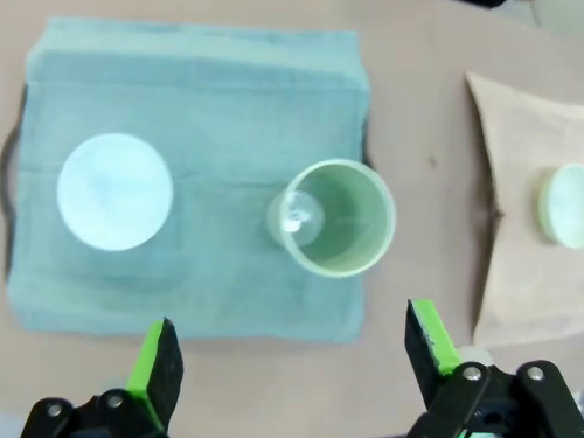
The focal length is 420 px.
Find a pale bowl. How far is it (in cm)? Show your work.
Position in the image: (113, 192)
Edge pixels: (115, 133), (115, 250)
Span in the image = 250 - 133 = 117 px
Actual span ~ 12.4 cm
Distance = focal length * actual span / span in the image = 420 * 12.4 / 117 = 44.5 cm
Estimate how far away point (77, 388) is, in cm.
40.8
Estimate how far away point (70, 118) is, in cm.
43.3
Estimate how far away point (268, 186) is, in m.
0.467
